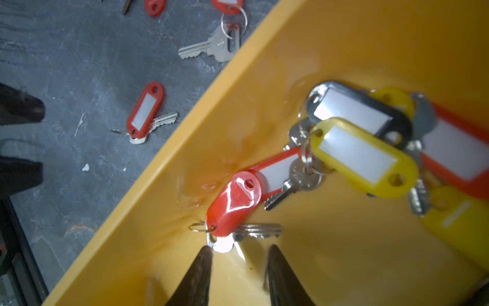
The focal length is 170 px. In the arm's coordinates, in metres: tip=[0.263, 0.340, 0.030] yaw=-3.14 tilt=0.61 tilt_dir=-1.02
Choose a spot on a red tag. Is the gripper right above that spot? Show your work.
Red tag: at (236, 201)
Going straight down, the gripper lands at: (248, 238)
Offset right in the picture ≈ -0.005 m
Offset up in the picture ≈ 0.024 m
Picture right, in the arm's axes = (cos(yaw), sin(yaw)) = (cos(-3.14), sin(-3.14)) = (-1.000, -0.002)
Picture up, in the arm's axes = (-sin(yaw), cos(yaw)) = (0.002, -1.000)
Move = offset right · picture right + offset up · picture up = -0.005 · (-1.000, -0.002) + 0.024 · (0.002, -1.000) = (0.005, -0.024) m
Target = tip + move = (0.263, 0.340) + (0.005, -0.024) = (0.268, 0.316) m
Length of the move = √(0.005² + (-0.024)²) = 0.025 m
Lined up (within 0.02 m)? 0.025 ≥ 0.02, so no
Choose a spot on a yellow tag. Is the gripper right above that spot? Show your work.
Yellow tag: at (381, 168)
Going straight down, the gripper lands at: (248, 238)
Offset right in the picture ≈ 0.065 m
Offset up in the picture ≈ 0.044 m
Picture right, in the arm's axes = (cos(yaw), sin(yaw)) = (cos(-3.14), sin(-3.14)) = (-1.000, -0.002)
Picture up, in the arm's axes = (-sin(yaw), cos(yaw)) = (0.002, -1.000)
Move = offset right · picture right + offset up · picture up = 0.065 · (-1.000, -0.002) + 0.044 · (0.002, -1.000) = (-0.065, -0.044) m
Target = tip + move = (0.263, 0.340) + (-0.065, -0.044) = (0.198, 0.296) m
Length of the move = √((-0.065)² + (-0.044)²) = 0.078 m
Lined up (within 0.02 m)? 0.078 ≥ 0.02, so no
